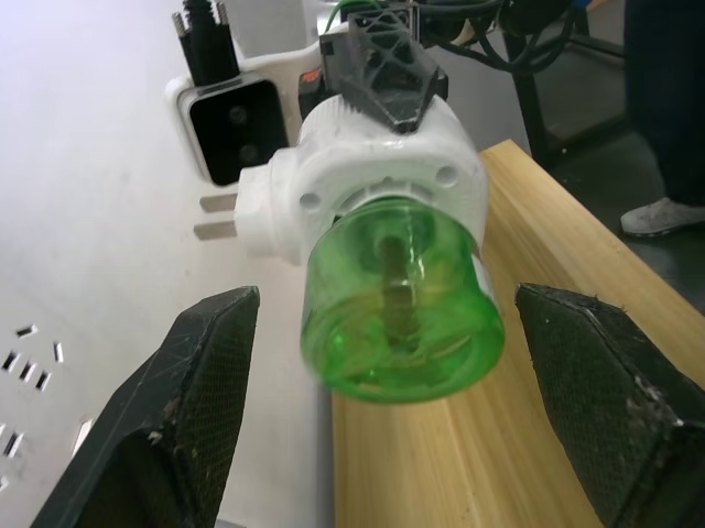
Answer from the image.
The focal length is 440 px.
> How about the green bottle, does it exceed 2 cm across?
Yes
> What's the range from the camera to the green bottle?
Roughly 9.1 cm
